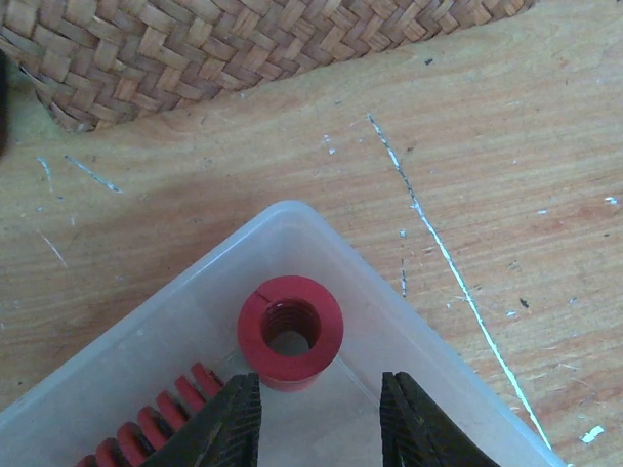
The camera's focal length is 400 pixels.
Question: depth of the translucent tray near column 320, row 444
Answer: 14.9 cm

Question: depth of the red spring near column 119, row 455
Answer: 12.4 cm

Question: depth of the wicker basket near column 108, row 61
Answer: 15.8 cm

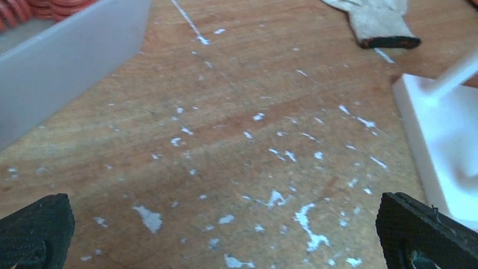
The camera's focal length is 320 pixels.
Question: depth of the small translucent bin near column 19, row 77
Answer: 14.5 cm

